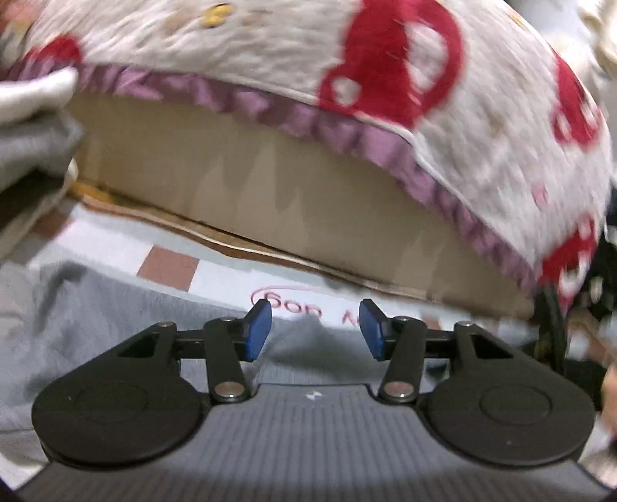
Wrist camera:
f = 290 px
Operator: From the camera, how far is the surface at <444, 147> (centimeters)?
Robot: 36.2 cm.
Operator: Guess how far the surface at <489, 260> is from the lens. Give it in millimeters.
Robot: 441 mm.
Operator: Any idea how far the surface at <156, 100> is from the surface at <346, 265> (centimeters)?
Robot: 39.7 cm.
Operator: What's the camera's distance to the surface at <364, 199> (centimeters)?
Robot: 42.2 cm.
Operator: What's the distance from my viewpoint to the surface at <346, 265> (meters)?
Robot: 0.481 m.
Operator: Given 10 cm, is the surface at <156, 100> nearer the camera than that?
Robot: No.
